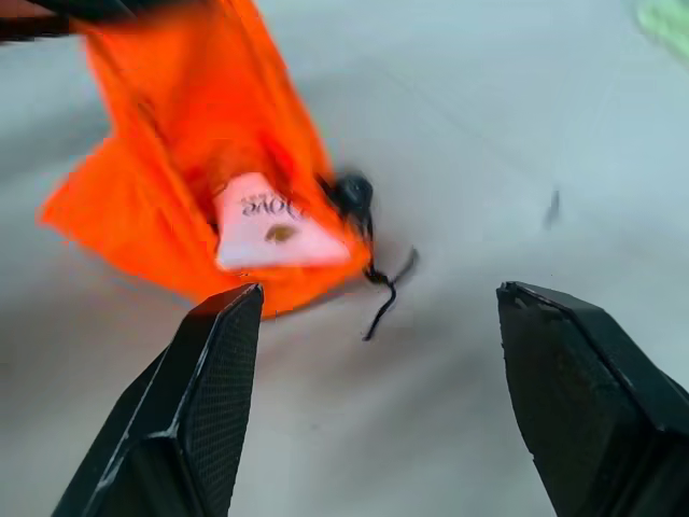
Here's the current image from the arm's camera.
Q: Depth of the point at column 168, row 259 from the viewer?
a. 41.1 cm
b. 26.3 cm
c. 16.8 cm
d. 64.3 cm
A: c.
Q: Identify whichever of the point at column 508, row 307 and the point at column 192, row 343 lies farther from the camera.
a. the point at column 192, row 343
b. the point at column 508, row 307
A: b.
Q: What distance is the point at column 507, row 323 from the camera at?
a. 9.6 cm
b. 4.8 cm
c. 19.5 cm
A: a.
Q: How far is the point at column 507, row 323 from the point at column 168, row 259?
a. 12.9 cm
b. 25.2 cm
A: a.
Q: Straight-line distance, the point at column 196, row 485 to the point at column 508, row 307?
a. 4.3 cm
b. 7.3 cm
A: b.
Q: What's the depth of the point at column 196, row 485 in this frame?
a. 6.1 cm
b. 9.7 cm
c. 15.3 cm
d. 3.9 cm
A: a.
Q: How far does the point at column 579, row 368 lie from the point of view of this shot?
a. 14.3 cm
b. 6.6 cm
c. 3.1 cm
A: b.
